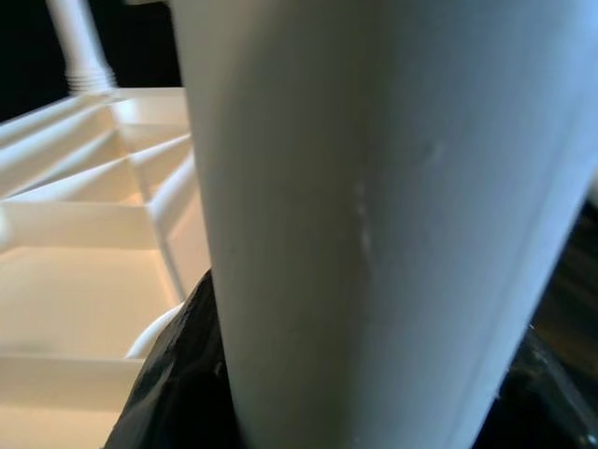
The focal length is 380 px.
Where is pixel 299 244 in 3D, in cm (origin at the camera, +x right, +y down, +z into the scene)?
(0.0, 0.4, 4.9)

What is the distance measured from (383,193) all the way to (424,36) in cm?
1.7

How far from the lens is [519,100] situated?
0.134 ft

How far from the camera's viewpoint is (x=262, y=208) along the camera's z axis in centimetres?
5.0

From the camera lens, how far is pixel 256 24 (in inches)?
1.60

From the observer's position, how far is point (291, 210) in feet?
0.157

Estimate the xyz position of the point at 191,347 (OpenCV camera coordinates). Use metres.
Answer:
(-0.018, 0.021, 0.061)

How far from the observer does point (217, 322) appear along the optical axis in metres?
0.065

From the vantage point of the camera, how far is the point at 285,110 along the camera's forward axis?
0.043 meters

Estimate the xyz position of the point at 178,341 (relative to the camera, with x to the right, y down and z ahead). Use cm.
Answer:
(-2.0, 2.1, 6.2)

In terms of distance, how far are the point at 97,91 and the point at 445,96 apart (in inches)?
20.03

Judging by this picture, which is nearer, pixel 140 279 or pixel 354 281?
pixel 354 281

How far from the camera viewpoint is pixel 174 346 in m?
0.061

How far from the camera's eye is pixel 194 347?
61 millimetres

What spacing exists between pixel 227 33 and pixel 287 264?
0.097 ft

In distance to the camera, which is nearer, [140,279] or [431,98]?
[431,98]

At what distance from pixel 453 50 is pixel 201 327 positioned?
55 mm

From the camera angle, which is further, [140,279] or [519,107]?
[140,279]

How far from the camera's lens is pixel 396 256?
0.047m
